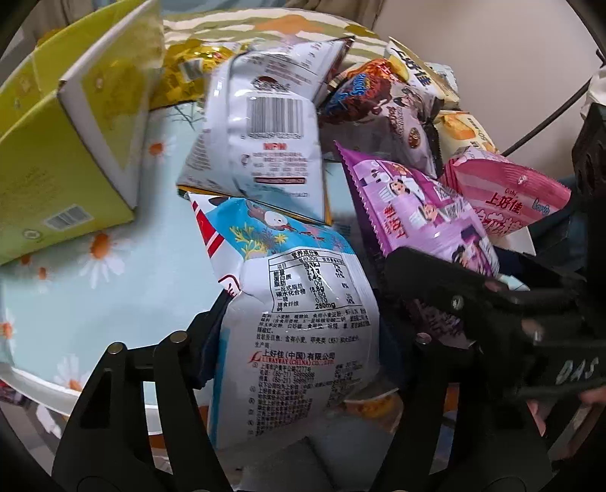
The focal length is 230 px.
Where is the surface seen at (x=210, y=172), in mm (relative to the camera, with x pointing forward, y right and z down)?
(111, -47, -31)

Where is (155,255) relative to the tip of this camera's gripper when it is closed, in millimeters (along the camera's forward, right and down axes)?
(13, -104, -19)

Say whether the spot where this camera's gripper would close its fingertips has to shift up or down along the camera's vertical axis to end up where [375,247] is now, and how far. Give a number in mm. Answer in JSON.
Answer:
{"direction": "up", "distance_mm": 28}

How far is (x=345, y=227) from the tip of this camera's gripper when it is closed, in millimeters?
70

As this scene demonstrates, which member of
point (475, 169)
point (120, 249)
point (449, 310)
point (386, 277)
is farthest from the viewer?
point (120, 249)

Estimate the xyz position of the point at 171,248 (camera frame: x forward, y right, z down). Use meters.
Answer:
(0.148, -0.093, 0.011)

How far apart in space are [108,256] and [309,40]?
878mm

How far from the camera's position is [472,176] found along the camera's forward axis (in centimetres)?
12.0

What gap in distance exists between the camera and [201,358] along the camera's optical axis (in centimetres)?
6.6

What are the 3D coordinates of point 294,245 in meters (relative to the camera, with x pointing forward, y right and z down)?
(0.098, -0.003, 0.005)

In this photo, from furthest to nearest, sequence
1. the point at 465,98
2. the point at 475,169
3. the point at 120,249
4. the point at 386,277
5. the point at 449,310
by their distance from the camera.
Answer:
the point at 465,98 → the point at 120,249 → the point at 475,169 → the point at 386,277 → the point at 449,310

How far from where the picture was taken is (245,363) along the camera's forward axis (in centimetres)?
7.2

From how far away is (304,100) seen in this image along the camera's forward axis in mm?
109

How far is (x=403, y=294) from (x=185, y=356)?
8.6 cm

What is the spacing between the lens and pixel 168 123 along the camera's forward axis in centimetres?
18.7

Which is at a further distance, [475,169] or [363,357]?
[475,169]

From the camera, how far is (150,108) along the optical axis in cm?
18.6

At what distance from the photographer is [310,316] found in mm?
84

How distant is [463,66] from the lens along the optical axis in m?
0.583

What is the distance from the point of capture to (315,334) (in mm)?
81

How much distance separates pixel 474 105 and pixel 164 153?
1000 mm

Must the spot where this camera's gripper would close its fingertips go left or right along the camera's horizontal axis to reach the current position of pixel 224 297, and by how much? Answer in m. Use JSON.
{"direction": "left", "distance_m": 0.034}

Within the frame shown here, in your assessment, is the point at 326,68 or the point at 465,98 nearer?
the point at 326,68

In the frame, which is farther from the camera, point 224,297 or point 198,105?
point 198,105

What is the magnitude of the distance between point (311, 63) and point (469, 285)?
0.412ft

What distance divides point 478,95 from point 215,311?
1027mm

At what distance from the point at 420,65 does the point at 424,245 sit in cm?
24.4
